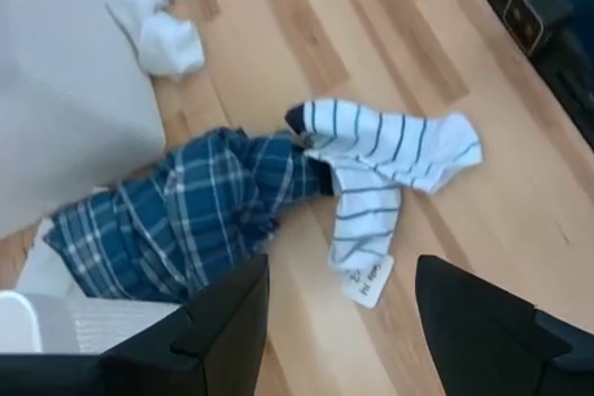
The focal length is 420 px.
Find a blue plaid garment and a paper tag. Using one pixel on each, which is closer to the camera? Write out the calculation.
Blue plaid garment: pixel (154, 238), depth ≈ 32.7 cm
Paper tag: pixel (362, 283), depth ≈ 37.6 cm
Comparison: 32.7 < 37.6
Answer: blue plaid garment
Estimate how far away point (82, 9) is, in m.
0.39
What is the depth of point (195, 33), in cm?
46.1
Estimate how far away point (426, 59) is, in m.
0.40
